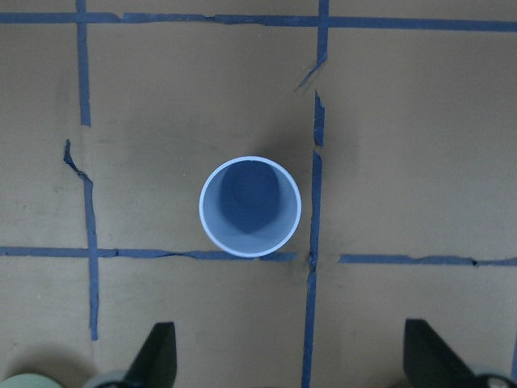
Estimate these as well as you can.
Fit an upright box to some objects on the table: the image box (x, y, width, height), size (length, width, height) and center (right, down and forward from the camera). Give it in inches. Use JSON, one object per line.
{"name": "blue cup", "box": [199, 156, 102, 102], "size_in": [3.1, 2.8, 3.8], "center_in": [-0.2, 0.2, 13.3]}

